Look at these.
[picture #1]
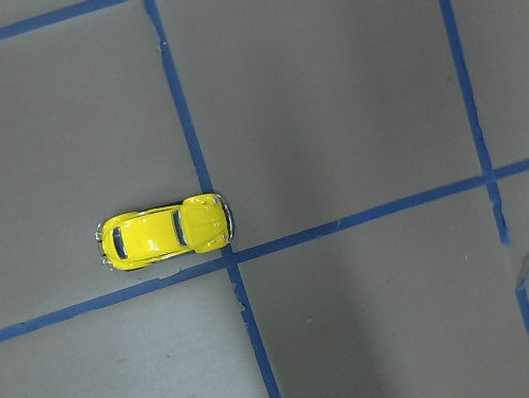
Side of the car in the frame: left.
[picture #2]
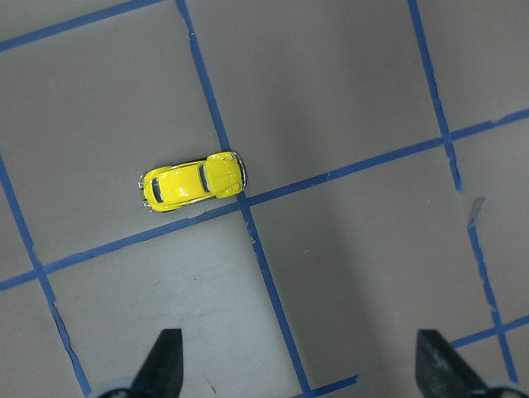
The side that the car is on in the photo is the left.
